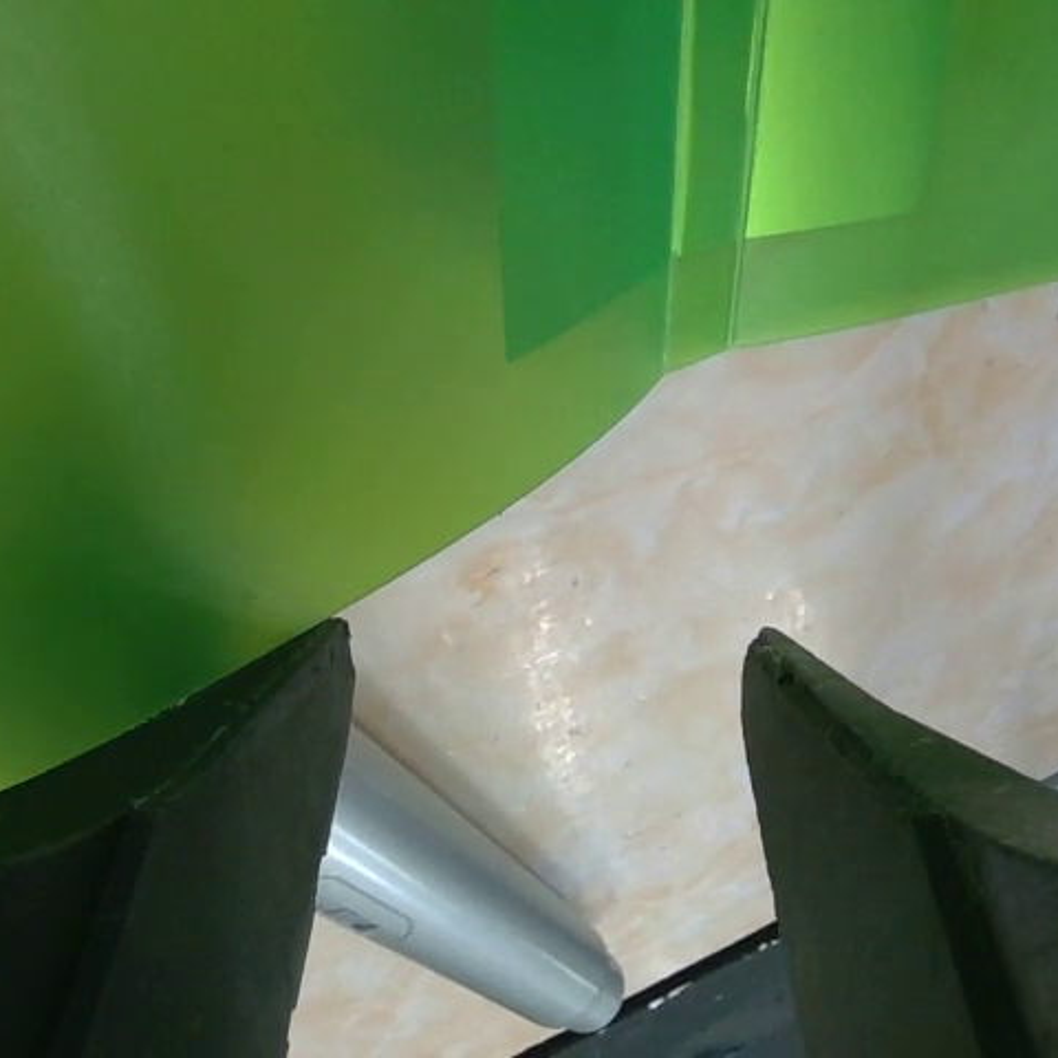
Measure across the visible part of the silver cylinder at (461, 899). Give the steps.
Physical size ≈ 3.2 cm
Opposite edges: (412, 960), (503, 849)
Apparent size = √((503 − 412)² + (960 − 849)²) = 144 px
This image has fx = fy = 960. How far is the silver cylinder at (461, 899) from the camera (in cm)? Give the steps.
Distance from the camera = focal length × physical size ÷ apparent size = 960 × 3.2 ÷ 144 = 21.3 cm
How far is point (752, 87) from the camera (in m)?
0.168
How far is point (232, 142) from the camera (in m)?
0.138
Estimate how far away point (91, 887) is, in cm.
6.7
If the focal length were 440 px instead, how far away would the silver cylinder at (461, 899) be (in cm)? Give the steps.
Distance from the camera = focal length × physical size ÷ apparent size = 440 × 3.2 ÷ 144 = 9.8 cm
